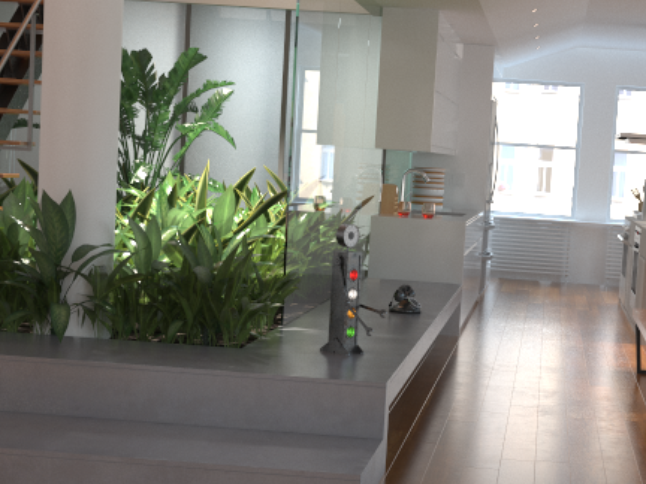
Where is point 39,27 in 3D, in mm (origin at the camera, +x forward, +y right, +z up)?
(7851, -1591, 1214)

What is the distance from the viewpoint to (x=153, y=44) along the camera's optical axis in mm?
10271

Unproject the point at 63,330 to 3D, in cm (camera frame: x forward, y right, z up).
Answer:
(560, -105, -37)

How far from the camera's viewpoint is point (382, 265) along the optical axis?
9.40m

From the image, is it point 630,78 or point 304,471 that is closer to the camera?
point 304,471

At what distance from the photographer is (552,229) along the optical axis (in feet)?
46.3

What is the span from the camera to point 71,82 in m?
5.85

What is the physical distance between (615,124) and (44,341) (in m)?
9.63

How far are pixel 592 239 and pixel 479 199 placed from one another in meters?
2.86

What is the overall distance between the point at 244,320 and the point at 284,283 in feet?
1.83

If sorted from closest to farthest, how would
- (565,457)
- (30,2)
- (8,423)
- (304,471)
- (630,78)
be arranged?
(304,471) < (8,423) < (565,457) < (30,2) < (630,78)

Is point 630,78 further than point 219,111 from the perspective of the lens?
Yes

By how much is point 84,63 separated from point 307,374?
5.64 feet

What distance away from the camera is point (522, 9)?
31.4 ft

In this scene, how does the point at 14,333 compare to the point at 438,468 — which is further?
the point at 14,333

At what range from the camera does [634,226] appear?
10.7m

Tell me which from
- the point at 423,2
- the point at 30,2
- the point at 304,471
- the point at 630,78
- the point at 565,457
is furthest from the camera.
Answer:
the point at 630,78

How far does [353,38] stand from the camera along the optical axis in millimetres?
8170

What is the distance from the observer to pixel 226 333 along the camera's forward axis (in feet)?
19.8

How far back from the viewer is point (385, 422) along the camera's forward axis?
508 cm

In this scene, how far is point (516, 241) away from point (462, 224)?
5118 millimetres

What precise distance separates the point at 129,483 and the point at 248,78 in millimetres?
5915

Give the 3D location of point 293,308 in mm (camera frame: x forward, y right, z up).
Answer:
(6799, -144, -339)
